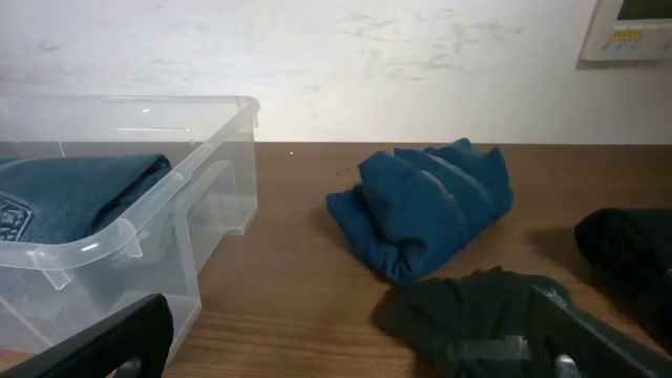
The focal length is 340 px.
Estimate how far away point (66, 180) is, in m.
0.311
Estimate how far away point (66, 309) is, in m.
0.209
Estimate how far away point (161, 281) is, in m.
0.263
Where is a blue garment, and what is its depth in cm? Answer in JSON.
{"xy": [433, 193], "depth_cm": 30.6}
